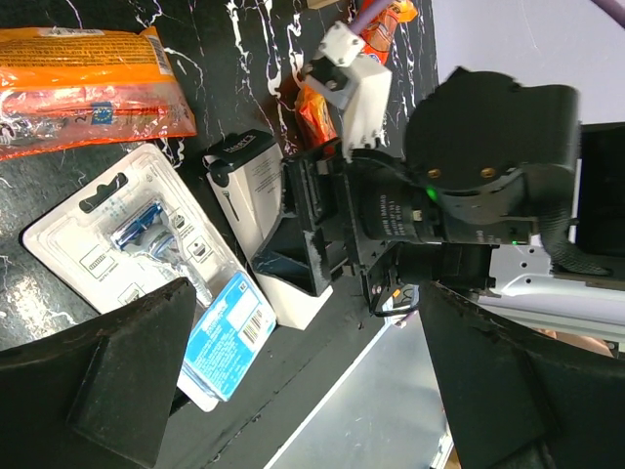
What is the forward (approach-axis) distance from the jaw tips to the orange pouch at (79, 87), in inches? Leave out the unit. 4.3
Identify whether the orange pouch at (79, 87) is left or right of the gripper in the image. left
